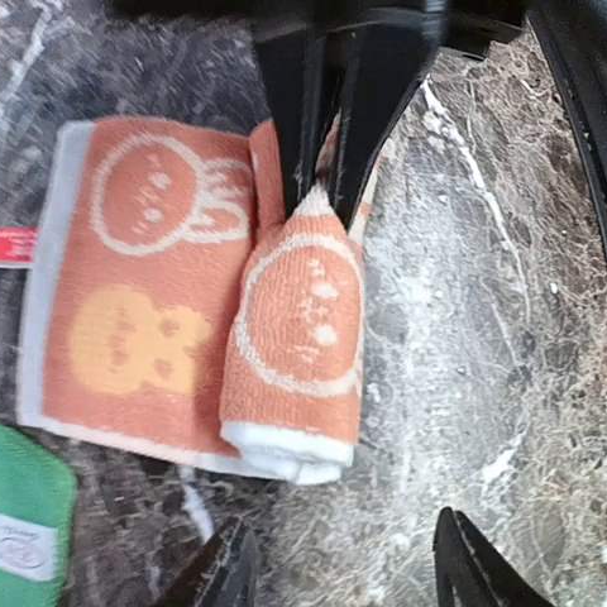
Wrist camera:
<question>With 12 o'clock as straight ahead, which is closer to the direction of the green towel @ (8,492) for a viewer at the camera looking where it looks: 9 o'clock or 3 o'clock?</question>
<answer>9 o'clock</answer>
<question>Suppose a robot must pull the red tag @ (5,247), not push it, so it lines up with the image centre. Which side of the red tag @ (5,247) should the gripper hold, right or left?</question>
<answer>Right</answer>
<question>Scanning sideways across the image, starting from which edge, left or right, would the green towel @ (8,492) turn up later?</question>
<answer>Right</answer>
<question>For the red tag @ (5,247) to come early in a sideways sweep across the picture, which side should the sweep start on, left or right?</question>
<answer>Left</answer>
